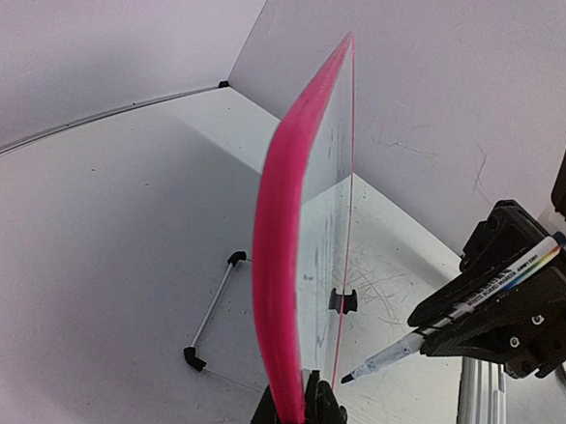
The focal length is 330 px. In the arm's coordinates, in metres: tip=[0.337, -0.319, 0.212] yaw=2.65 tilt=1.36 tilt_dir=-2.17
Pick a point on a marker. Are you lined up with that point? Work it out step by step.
Marker: pixel (386, 358)
Where the gripper would land if lowered straight down: below the picture
Gap right in the picture ≈ 0.052 m
Gap up in the picture ≈ 0.030 m
Picture right, in the arm's axes = (cos(yaw), sin(yaw)) = (cos(2.65), sin(2.65)) = (-0.882, 0.472)
Picture up, in the arm's axes = (-sin(yaw), cos(yaw)) = (-0.472, -0.882)
Move = gap right × picture right + gap up × picture up = 0.052 × (-0.882, 0.472) + 0.030 × (-0.472, -0.882) = (-0.060, -0.002) m
Target = tip + move = (0.337, -0.319) + (-0.060, -0.002) = (0.277, -0.321) m
Length of the move = √((-0.060)² + (-0.002)²) = 0.060 m
Lined up (within 0.02 m)? 0.060 ≥ 0.02, so no
